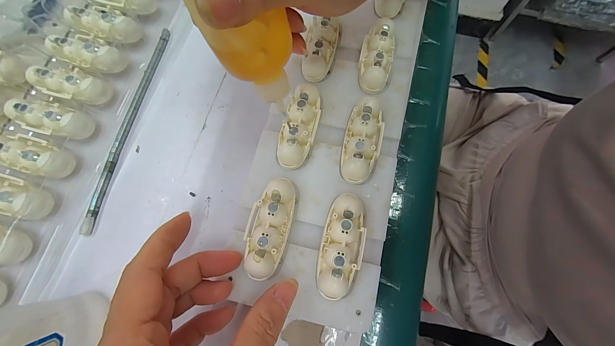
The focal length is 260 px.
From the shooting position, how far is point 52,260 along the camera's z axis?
7.24 inches

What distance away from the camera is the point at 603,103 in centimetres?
21.0

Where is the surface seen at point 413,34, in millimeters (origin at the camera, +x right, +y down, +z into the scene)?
(89, -116, 218)

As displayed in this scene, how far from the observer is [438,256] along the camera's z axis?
1.175 feet

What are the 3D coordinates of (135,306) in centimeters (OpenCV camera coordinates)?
(-7.1, 5.5, 10.8)

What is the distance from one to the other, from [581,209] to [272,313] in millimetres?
239

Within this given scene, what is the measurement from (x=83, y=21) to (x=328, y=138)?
0.753ft

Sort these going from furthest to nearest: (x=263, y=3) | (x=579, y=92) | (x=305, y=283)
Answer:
(x=579, y=92)
(x=305, y=283)
(x=263, y=3)

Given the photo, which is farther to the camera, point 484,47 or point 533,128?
point 484,47

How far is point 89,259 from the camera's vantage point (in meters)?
0.185

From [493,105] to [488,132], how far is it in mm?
67

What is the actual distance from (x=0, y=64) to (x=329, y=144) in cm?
26.7

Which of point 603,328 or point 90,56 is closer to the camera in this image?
point 603,328

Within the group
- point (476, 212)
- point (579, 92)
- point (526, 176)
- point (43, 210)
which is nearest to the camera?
point (43, 210)

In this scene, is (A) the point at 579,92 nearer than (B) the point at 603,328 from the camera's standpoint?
No

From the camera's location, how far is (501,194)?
32.1cm

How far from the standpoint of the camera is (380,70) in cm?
19.1

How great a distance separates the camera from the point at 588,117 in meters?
0.213

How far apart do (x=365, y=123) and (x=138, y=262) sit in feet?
0.496

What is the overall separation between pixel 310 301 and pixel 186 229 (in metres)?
0.086

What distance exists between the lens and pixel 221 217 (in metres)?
0.192

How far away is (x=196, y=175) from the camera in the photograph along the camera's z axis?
0.667 ft

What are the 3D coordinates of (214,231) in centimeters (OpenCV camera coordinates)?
(-6.7, 4.2, 18.8)
